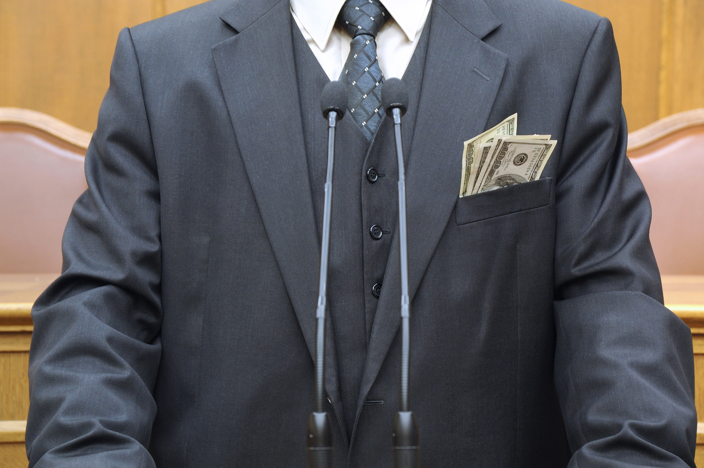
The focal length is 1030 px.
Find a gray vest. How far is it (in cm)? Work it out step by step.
Position in the image: (353, 207)
Edge pixels: (291, 19), (350, 432)
Size in pixels = sqrt((350 - 291)^2 + (432 - 19)^2) = 417 px
Actual size ≈ 43.6 cm
Depth = focal length * actual size / size in pixels = 1030 * 43.6 / 417 = 107.7 cm
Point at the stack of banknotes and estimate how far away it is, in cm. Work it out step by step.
Position in the image: (503, 158)
Edge pixels: (462, 174), (555, 140)
Size in pixels = sqrt((555 - 462)^2 + (174 - 140)^2) = 99 px
Actual size ≈ 10.4 cm
Depth = focal length * actual size / size in pixels = 1030 * 10.4 / 99 = 108.2 cm
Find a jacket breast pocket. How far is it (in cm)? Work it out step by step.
Position in the image: (504, 201)
Edge pixels: (454, 213), (553, 189)
Size in pixels = sqrt((553 - 454)^2 + (213 - 189)^2) = 102 px
Actual size ≈ 10.8 cm
Depth = focal length * actual size / size in pixels = 1030 * 10.8 / 102 = 109.1 cm
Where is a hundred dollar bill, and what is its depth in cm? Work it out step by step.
Position in the image: (475, 145)
Edge pixels: (459, 195), (513, 114)
Size in pixels = sqrt((513 - 459)^2 + (195 - 114)^2) = 97 px
Actual size ≈ 10.2 cm
Depth = focal length * actual size / size in pixels = 1030 * 10.2 / 97 = 108.3 cm
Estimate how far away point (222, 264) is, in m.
1.095
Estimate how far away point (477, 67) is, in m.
1.115
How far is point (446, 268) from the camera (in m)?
1.083
